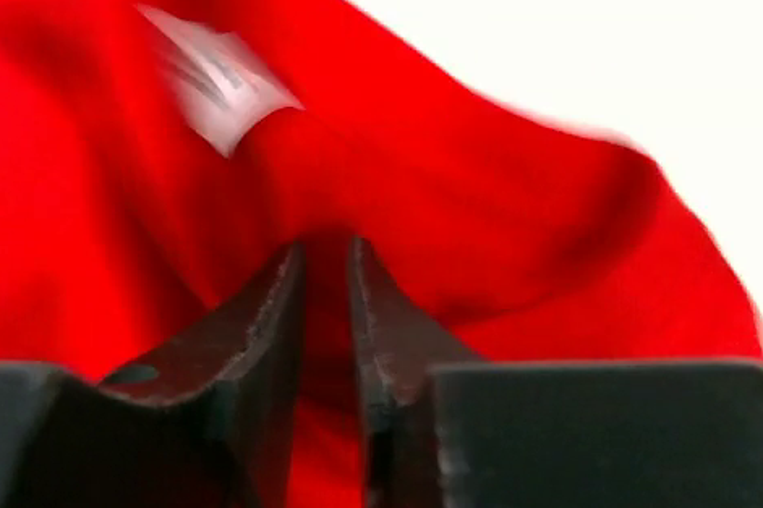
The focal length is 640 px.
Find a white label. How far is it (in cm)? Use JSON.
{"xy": [217, 88], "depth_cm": 14.3}
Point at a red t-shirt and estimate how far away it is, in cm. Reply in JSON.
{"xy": [39, 199], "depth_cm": 14.4}
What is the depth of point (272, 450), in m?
0.090
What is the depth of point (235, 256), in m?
0.149
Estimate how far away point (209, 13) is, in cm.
14.1
